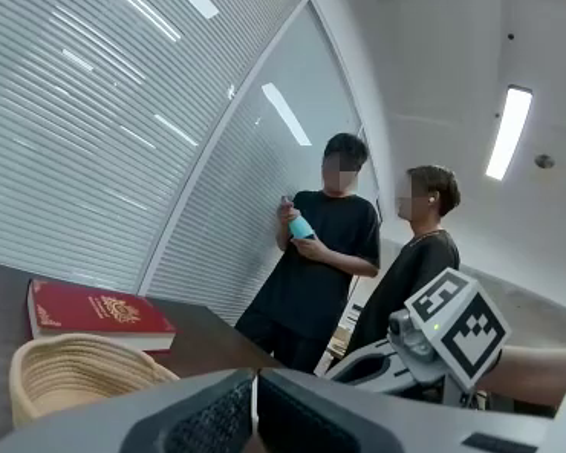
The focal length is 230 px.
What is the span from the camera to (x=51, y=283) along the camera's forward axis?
0.976 feet

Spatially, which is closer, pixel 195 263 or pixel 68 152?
pixel 68 152

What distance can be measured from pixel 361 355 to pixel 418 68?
3.045m

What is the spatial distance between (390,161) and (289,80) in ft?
7.515

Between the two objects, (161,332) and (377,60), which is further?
(377,60)

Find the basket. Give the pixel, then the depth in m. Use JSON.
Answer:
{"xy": [77, 375], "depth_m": 0.176}

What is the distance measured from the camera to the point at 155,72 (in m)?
0.594

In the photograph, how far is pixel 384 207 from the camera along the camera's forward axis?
10.725ft

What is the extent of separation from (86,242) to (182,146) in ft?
1.456

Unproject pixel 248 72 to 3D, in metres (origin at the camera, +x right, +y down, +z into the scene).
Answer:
(-0.127, -0.638, 0.874)

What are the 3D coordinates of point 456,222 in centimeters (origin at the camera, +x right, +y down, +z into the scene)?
(274.9, -13.1, 328.9)

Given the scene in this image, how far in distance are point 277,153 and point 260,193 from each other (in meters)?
0.223

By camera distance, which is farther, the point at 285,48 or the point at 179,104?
the point at 285,48

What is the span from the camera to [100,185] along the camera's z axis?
0.549 meters

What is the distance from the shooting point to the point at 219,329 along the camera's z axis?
2.180 ft

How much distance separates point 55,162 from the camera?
1.432ft

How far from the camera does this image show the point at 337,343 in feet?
4.077

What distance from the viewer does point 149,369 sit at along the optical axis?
0.690 feet
